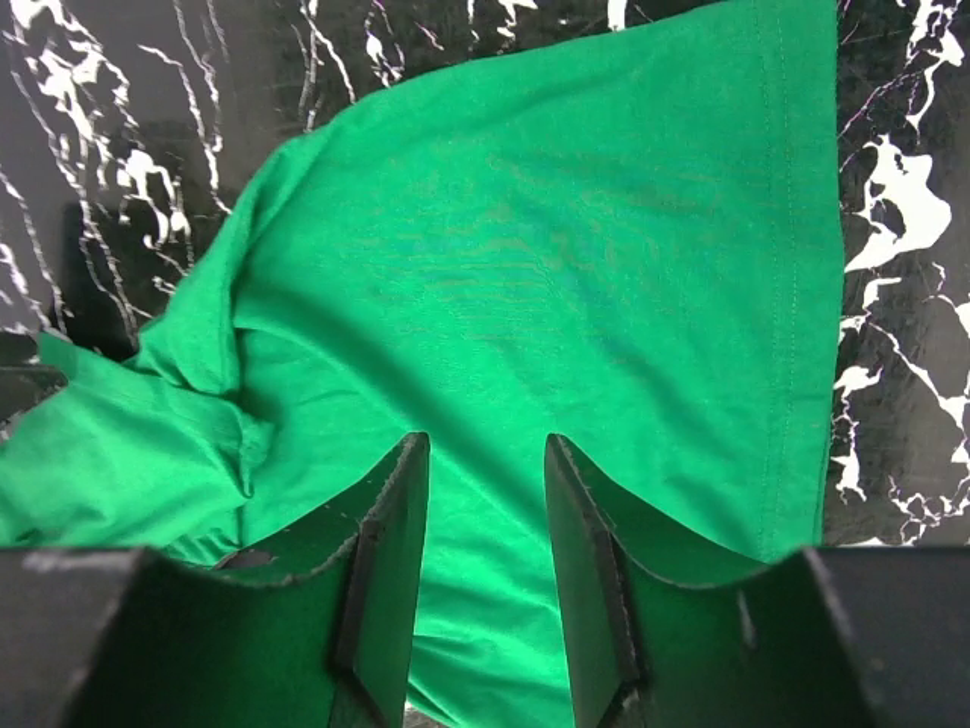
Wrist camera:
Euclidean distance to the green cloth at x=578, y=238 from fingertips (centimetres) = 11
